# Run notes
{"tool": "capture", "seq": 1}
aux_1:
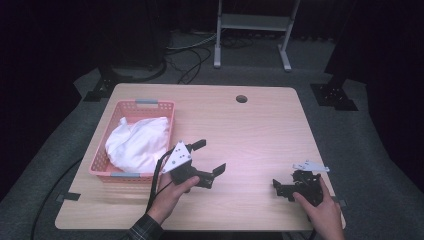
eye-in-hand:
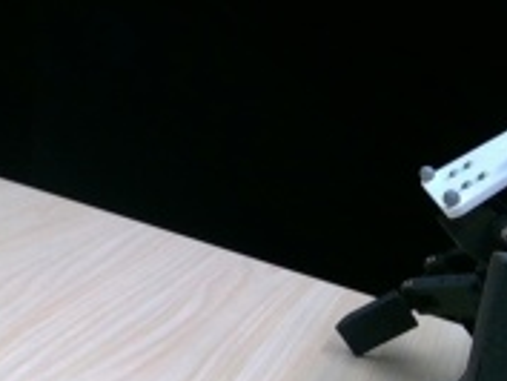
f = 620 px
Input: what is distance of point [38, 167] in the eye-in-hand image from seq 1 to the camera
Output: Estimated at 1.66m.
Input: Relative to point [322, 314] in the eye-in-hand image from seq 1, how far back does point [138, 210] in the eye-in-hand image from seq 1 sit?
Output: My estimate is 1.09m.
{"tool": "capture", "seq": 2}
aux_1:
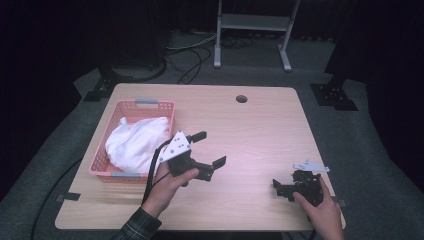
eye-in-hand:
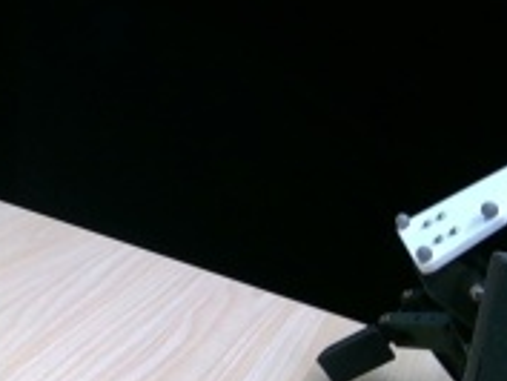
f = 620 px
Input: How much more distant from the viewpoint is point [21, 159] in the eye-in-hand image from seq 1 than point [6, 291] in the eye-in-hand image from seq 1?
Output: Approximately 1.32m.
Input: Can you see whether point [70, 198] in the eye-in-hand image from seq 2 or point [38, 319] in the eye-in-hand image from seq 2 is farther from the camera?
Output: I'd go with point [70, 198] in the eye-in-hand image from seq 2.
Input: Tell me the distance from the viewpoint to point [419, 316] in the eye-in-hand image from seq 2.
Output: Looks like 0.38m.
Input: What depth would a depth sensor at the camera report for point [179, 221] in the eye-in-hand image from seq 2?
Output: That's 1.46m.
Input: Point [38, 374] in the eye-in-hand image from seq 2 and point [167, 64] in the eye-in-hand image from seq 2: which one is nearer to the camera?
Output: Pretty sure it's point [38, 374] in the eye-in-hand image from seq 2.
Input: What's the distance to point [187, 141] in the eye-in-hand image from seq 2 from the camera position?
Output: Looks like 1.41m.
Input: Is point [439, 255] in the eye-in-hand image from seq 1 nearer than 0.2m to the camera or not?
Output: No.
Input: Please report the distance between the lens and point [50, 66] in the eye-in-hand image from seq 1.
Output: Maybe 1.58m.
